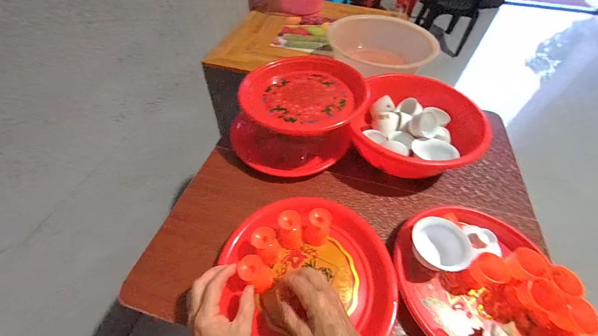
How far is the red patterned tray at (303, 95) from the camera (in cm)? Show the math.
Endpoints: (237, 95), (370, 95)
Real size ≈ 28.2 cm
Size in the image = 370 - 237 = 133 px
Focal length ≈ 250 px
Distance = focal length * real size / size in the image = 250 * 28.2 / 133 = 53.0 cm
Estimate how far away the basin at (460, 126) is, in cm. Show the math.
Endpoints: (351, 127), (491, 127)
Real size ≈ 30.3 cm
Size in the image = 491 - 351 = 140 px
Distance = focal length * real size / size in the image = 250 * 30.3 / 140 = 54.1 cm
